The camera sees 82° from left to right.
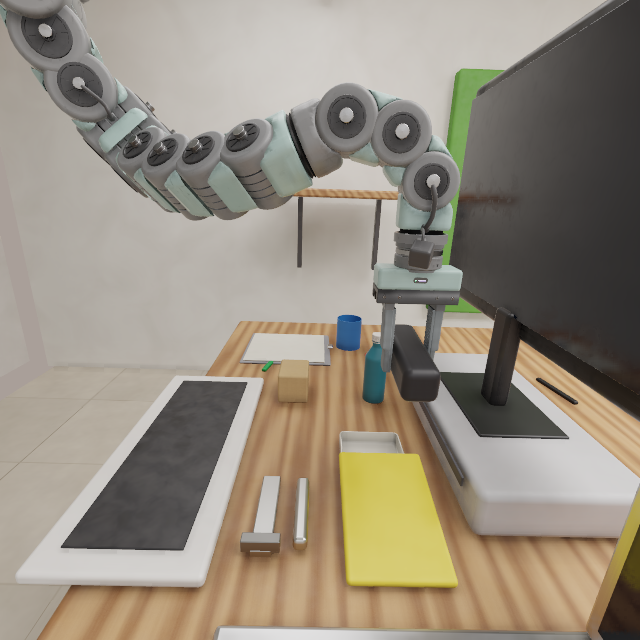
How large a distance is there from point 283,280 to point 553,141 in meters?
2.096

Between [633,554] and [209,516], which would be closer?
[633,554]

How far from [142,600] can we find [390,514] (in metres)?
0.377

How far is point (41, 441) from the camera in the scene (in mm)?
1980

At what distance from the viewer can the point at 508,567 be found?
1.827 ft

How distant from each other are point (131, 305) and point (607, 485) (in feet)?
9.214

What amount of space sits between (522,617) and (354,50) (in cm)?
263.4

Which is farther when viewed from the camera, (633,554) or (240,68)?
(240,68)

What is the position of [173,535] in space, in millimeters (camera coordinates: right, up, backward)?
(-224, -329, -560)

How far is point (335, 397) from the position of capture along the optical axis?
1018 mm

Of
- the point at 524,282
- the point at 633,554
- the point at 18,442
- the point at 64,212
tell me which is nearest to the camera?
the point at 633,554

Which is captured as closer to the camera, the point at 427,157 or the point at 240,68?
the point at 427,157

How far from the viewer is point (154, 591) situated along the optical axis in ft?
1.660

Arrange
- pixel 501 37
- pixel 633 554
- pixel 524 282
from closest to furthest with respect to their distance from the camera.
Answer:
1. pixel 633 554
2. pixel 524 282
3. pixel 501 37

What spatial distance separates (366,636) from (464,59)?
275.5 cm

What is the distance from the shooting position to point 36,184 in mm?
2421

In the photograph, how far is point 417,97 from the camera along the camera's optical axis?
227.3cm

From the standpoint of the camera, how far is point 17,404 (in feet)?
7.585

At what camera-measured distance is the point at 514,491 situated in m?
0.585

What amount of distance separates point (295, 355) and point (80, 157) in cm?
218.5

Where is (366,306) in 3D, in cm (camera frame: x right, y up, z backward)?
(34.1, 9.9, -269.3)

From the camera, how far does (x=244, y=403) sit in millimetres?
932

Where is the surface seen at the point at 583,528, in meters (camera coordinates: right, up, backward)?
(0.427, -0.338, -0.595)
